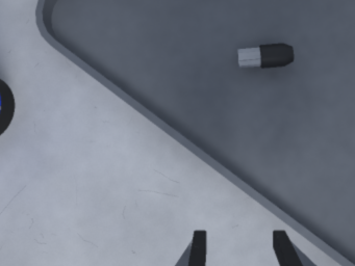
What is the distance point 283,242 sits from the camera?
0.138m

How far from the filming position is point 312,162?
0.218m

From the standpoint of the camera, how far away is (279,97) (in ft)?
0.729

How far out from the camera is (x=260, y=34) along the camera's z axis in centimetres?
22.5

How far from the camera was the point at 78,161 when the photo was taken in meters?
0.249

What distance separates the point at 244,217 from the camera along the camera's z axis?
0.228 m

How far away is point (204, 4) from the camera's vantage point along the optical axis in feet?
0.763

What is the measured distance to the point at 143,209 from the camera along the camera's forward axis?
0.240m

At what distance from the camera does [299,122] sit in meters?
0.220
